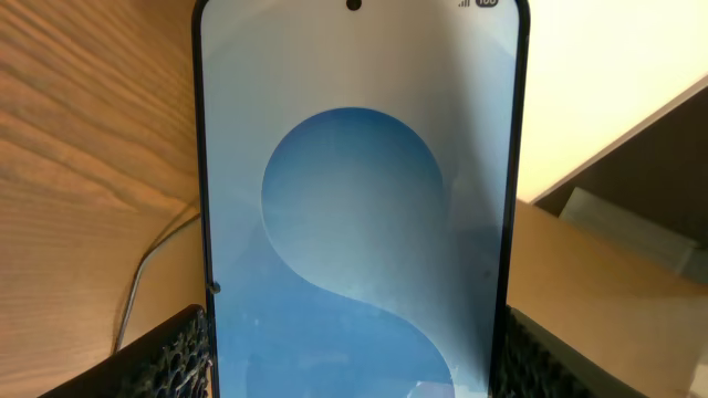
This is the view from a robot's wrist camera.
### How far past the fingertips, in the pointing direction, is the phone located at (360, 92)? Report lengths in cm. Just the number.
1.5

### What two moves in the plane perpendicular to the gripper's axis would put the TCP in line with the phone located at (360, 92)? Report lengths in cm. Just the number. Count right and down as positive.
0.2, -5.8

